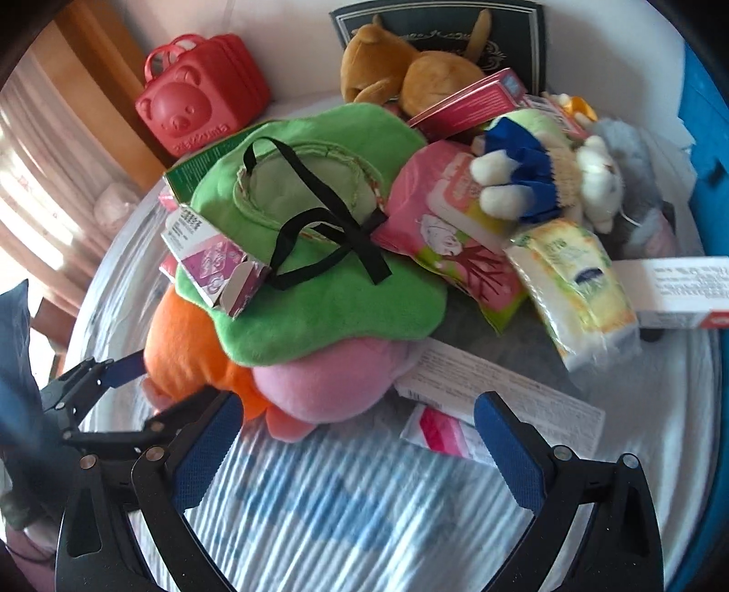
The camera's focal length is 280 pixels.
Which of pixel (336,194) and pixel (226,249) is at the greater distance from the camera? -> pixel (336,194)
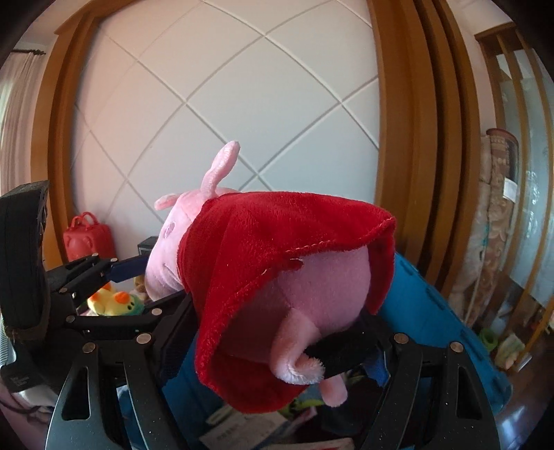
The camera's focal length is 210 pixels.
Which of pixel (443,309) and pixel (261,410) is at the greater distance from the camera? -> pixel (443,309)
